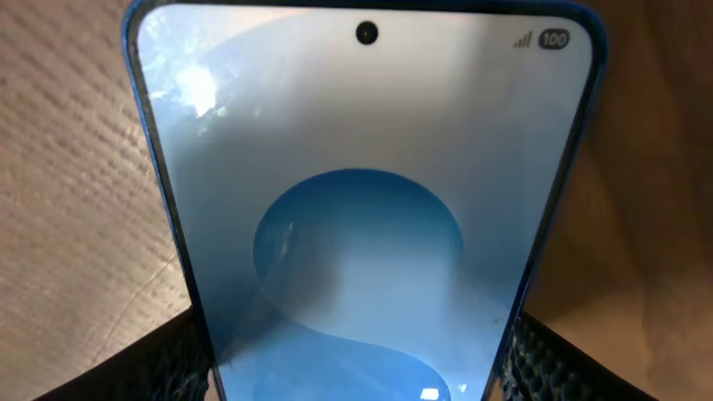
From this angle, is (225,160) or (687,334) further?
(687,334)

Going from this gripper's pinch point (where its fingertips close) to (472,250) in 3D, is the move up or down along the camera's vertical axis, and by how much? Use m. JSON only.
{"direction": "up", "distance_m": 0.023}

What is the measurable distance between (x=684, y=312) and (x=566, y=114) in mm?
77

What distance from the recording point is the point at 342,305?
8.4 centimetres

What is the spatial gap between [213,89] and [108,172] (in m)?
0.032

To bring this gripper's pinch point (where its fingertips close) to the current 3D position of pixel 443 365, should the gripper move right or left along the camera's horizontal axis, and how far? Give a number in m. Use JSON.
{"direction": "right", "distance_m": 0.023}

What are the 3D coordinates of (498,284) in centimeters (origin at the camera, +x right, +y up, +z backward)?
(3.1, -1.9, -8.0)

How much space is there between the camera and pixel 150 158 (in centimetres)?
7.3

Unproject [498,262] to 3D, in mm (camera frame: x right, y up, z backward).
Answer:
(30, -13, -78)

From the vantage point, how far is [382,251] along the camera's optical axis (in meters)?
0.077

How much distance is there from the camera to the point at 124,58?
63 millimetres

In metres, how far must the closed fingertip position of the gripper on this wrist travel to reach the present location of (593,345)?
0.069

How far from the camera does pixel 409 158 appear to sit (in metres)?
0.068

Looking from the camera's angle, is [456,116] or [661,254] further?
[661,254]

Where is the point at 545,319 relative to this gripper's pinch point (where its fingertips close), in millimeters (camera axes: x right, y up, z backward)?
(51, 2, -3)

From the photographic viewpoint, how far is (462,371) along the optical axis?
0.094 meters

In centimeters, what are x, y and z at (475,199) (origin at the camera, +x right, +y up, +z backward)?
(2.3, 0.0, -7.1)

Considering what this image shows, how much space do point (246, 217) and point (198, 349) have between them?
3.7 cm

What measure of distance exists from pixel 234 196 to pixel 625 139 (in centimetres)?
8.0

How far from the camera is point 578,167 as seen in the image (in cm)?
7.6

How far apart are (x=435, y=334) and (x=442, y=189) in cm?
3.9

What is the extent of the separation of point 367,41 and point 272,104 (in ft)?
0.063

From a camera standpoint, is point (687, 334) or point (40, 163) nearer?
point (40, 163)

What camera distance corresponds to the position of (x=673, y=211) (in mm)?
81

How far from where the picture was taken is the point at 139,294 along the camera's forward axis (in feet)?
0.299
